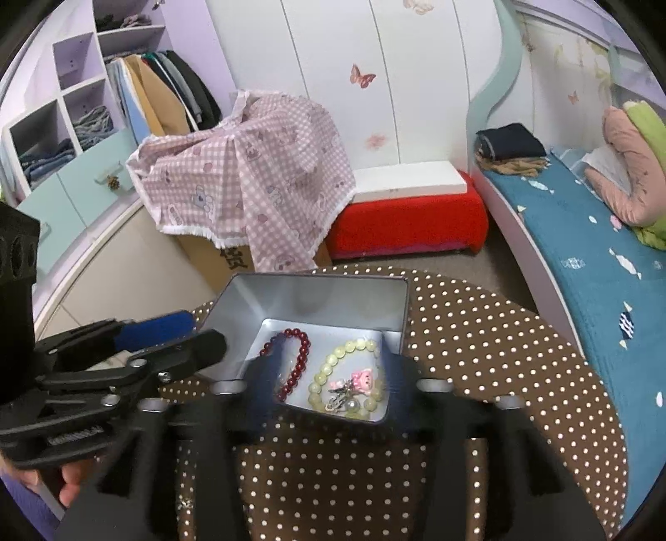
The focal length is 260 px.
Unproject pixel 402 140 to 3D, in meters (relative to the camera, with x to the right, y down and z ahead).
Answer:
(0.382, -0.703, 1.150)

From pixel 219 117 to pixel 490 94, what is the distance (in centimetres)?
136.4

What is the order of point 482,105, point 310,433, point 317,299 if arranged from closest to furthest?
point 310,433
point 317,299
point 482,105

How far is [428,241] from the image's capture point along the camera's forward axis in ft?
3.75

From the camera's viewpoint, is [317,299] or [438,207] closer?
[317,299]

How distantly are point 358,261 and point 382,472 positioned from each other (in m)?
1.22

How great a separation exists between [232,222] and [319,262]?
0.50 m

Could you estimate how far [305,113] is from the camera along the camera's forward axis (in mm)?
875

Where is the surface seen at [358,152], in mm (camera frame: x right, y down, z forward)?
(159, -653, 1236)

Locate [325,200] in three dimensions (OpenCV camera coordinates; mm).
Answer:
(-10, -308, 1007)

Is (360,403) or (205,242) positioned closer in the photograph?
(360,403)

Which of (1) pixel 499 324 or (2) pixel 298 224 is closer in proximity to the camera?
(1) pixel 499 324

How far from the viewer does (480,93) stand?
0.84 metres

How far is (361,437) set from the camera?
0.15m

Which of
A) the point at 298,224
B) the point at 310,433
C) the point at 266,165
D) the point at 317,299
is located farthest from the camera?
the point at 298,224

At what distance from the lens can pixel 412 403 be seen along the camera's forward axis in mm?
71

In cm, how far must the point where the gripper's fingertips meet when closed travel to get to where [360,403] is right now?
7.1

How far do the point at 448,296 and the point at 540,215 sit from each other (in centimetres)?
79.8

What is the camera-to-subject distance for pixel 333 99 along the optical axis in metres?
1.05

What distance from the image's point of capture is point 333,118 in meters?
1.12

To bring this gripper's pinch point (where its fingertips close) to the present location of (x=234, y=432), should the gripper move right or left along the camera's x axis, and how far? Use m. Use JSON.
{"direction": "left", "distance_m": 0.029}

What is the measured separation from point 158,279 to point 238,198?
44.7 cm

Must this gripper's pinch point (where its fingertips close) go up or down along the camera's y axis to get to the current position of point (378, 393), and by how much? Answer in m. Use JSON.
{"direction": "down", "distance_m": 0.047}

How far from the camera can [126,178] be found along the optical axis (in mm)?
683

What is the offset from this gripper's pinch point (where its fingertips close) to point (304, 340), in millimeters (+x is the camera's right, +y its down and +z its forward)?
(-22, 18, 89)

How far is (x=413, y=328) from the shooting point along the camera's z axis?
20.6 centimetres

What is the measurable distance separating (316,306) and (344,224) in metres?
0.97
